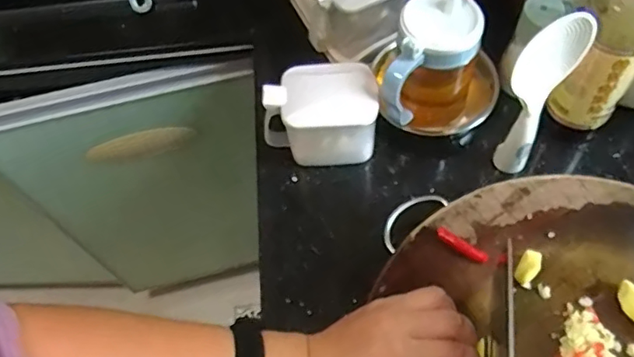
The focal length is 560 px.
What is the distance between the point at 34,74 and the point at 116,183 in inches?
10.67

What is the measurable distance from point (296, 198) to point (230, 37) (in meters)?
0.248

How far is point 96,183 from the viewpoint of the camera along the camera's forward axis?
3.095 ft

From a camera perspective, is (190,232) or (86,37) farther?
(190,232)

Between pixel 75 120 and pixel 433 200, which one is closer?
pixel 433 200

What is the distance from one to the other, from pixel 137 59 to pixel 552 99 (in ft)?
1.632

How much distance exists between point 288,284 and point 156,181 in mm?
525

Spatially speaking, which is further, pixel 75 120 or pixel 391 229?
pixel 75 120

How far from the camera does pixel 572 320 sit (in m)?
0.449

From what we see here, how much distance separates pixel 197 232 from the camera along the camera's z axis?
46.47 inches

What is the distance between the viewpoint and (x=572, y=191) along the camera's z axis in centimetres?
50.8

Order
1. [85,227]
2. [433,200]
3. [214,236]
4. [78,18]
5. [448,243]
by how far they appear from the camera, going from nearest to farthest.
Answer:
[448,243] → [433,200] → [78,18] → [85,227] → [214,236]

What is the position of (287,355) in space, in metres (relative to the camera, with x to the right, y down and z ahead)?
(-0.021, 0.128, 0.411)

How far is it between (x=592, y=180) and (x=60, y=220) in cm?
88.9

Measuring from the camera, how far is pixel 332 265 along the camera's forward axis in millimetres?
552

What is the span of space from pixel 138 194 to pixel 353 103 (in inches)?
23.93

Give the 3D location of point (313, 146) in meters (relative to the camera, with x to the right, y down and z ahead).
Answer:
(-0.003, -0.032, 0.572)

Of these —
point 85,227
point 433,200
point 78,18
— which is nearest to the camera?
point 433,200

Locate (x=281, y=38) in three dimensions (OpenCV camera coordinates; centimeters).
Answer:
(-4.6, -17.9, 71.7)

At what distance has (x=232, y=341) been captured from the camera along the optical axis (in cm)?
39.7

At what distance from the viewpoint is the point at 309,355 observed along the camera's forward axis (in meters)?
0.411

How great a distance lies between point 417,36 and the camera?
50.9 centimetres

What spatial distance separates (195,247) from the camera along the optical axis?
122.0 cm
